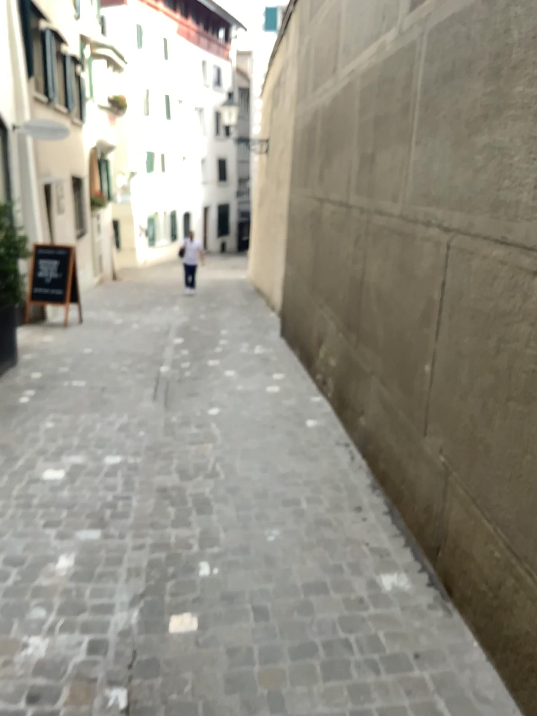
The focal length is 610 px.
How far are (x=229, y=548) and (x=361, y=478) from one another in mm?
1026

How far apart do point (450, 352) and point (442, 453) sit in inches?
16.2

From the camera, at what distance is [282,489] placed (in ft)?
10.8

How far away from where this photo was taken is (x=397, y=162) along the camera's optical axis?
310cm

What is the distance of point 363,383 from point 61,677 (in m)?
2.33

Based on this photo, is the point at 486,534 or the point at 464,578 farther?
the point at 464,578

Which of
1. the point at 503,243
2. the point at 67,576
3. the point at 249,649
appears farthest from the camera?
the point at 67,576

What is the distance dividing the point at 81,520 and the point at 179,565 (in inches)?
25.3

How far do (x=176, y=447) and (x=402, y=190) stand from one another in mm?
2128

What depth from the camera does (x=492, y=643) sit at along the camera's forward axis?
1.96 m

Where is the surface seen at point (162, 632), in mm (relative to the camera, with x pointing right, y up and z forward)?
(-375, -1005, 2156)

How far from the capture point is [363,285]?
3.79 m

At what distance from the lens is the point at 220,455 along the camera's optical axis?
3.80 meters

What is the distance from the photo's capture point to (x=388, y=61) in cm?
336

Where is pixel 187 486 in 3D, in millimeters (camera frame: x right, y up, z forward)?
(-442, -754, 3344)

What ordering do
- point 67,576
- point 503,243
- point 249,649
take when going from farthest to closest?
point 67,576, point 249,649, point 503,243

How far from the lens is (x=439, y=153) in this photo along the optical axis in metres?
2.50

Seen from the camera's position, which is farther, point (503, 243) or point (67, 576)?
point (67, 576)

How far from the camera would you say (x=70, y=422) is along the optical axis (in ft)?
14.1

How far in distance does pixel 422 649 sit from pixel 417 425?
0.98 metres

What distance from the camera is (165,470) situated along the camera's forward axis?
3.57 m

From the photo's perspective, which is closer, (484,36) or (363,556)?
(484,36)

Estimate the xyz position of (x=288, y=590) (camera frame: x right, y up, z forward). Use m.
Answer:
(0.08, -0.95, 2.39)
